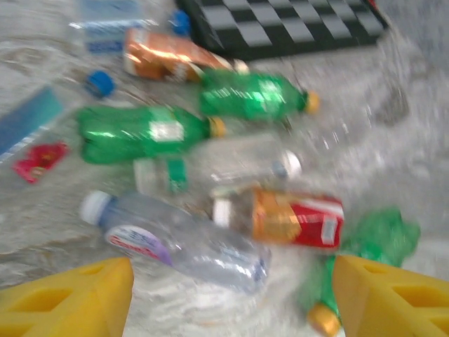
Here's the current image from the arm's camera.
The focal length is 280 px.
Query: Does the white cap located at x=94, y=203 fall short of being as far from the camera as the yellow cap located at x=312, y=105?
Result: Yes
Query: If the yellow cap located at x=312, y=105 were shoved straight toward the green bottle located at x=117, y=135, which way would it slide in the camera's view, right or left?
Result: Left
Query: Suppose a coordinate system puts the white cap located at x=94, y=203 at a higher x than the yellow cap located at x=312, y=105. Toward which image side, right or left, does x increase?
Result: Left
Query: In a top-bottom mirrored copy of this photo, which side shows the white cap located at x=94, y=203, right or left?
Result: Left
